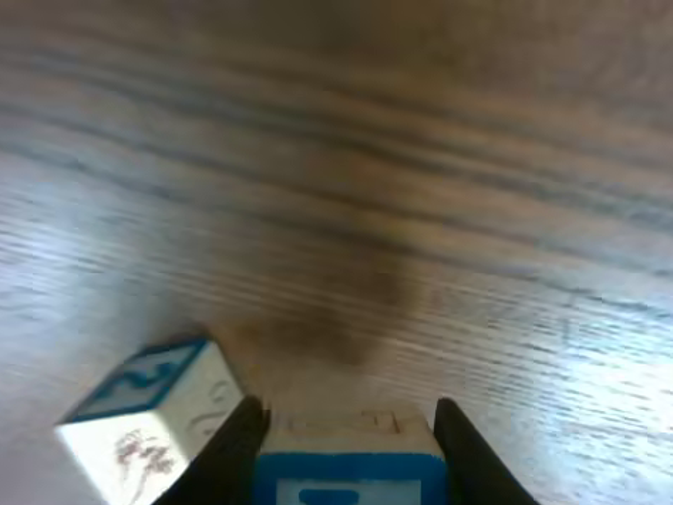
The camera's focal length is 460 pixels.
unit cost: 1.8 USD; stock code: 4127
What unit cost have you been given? 1.8 USD
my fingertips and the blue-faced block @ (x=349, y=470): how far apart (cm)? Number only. 2.6
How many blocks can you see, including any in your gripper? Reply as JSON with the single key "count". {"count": 2}
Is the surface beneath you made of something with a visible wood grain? Yes, the surface has a clear wood grain.
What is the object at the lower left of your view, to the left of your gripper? It is a pale toy block with a blue-bordered face and pictures on its sides.
